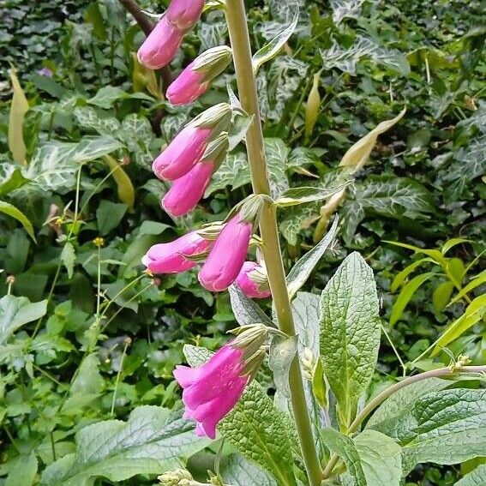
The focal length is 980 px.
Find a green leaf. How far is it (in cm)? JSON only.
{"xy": [350, 333], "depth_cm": 49.6}
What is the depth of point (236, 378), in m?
0.422
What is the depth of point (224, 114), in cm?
40.7
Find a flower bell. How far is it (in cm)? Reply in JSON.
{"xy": [221, 379], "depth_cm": 41.8}
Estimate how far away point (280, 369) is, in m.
0.407
